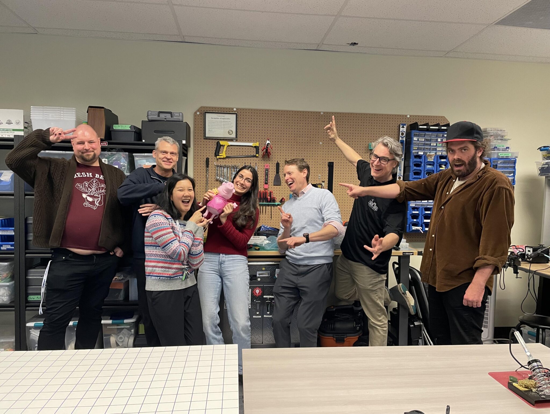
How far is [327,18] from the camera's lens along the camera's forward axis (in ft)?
9.59

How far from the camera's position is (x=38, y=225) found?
7.51ft

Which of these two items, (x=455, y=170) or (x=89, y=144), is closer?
(x=455, y=170)

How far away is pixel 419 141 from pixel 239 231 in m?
2.29

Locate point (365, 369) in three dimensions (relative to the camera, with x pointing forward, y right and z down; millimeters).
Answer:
(1227, 316, 568)

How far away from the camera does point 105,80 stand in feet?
11.5

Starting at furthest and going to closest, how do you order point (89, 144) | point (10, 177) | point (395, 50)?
1. point (395, 50)
2. point (10, 177)
3. point (89, 144)

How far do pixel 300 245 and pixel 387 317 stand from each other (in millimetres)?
898

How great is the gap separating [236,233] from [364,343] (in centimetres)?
167

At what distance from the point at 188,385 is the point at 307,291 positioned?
1.64 meters

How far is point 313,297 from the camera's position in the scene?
2.61 m

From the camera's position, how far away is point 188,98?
3621mm

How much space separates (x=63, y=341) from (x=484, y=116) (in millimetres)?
4529

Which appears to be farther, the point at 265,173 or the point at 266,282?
the point at 265,173

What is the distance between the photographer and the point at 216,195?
7.73 ft

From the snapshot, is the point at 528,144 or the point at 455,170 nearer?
the point at 455,170

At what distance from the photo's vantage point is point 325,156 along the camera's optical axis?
3789 millimetres

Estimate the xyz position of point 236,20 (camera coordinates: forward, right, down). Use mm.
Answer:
(2996, -327, -1591)

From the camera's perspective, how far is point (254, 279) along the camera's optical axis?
302cm

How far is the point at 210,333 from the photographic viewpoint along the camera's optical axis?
8.16 ft

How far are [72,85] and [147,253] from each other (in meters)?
2.40

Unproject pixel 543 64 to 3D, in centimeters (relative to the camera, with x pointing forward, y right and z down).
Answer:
(394, 301, -160)

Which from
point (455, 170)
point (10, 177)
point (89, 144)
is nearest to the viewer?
point (455, 170)
